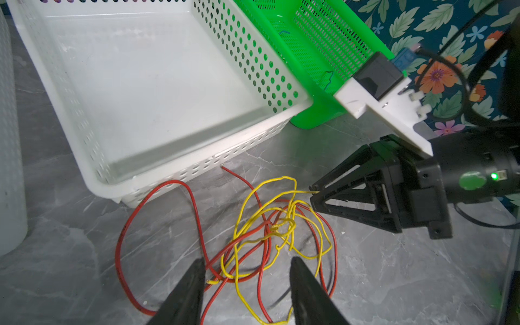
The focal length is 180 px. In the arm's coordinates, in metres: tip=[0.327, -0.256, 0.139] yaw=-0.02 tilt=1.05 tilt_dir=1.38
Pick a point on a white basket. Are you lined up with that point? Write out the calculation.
White basket: at (165, 98)
Spot straight below the gripper: (219, 274)
Error right in the image ~ -0.101 m
Error up in the image ~ 0.211 m
Image right, in the arm's axes = (cos(yaw), sin(yaw)) = (cos(-0.02), sin(-0.02)) = (1.000, -0.020)
Image up, in the arm's axes = (-sin(yaw), cos(yaw)) = (0.020, 1.000)
Move = error right * image right + error up * image up = -0.101 * (1.000, -0.020) + 0.211 * (0.020, 1.000) = (-0.097, 0.213) m
Target = tip + move = (0.327, -0.256) + (-0.097, 0.213) = (0.230, -0.043) m
Distance to move = sqrt((-0.097)**2 + 0.213**2) = 0.234 m
Lined up (within 0.02 m)? 0.234 >= 0.02, so no
